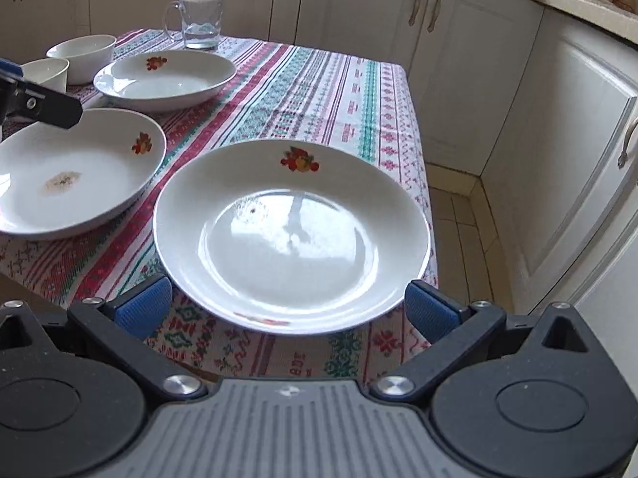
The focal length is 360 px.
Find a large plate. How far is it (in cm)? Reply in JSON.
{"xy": [283, 237], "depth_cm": 25.7}
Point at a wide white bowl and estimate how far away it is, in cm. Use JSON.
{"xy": [175, 79], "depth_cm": 47.1}
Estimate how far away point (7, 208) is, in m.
0.236
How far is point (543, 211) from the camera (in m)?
0.751
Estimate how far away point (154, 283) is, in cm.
11.7
